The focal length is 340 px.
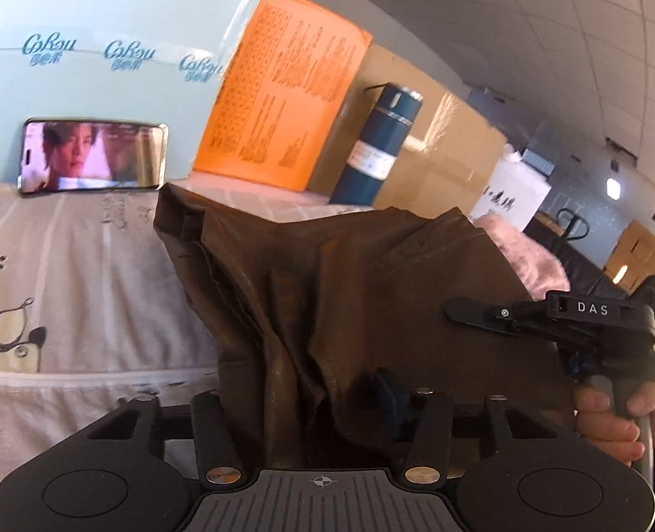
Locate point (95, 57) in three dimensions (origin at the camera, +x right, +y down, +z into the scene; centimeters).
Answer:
(-20.4, -19.3, 20.6)

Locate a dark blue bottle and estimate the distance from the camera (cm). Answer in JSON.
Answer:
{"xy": [377, 144], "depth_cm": 45.2}

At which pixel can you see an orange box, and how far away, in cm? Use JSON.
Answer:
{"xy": [286, 103], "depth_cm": 42.1}

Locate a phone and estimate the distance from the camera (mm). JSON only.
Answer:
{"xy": [91, 156], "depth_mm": 245}

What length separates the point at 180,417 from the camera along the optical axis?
84 mm

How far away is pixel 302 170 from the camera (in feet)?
1.610

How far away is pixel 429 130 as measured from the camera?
546 millimetres

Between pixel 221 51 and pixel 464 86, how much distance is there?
5725mm

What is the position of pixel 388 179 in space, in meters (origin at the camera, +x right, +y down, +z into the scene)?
(0.106, -0.153, 0.576)

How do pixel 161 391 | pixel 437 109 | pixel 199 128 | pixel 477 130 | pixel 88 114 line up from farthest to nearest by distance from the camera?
1. pixel 477 130
2. pixel 437 109
3. pixel 199 128
4. pixel 88 114
5. pixel 161 391

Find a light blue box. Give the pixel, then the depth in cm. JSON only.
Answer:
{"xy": [96, 50], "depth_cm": 20.2}

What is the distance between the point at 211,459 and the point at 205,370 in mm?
102

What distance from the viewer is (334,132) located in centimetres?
48.2

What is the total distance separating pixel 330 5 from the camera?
3171 mm

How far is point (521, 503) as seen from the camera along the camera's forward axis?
4.4cm

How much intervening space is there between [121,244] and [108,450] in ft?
0.581

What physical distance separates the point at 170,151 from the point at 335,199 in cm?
25.3

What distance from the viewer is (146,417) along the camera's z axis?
7.3 centimetres

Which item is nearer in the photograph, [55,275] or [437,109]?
[55,275]

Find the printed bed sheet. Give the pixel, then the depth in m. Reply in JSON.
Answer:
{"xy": [63, 271], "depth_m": 0.154}

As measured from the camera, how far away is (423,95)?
19.88 inches

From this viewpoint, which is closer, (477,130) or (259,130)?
(259,130)

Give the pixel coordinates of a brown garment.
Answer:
(346,289)
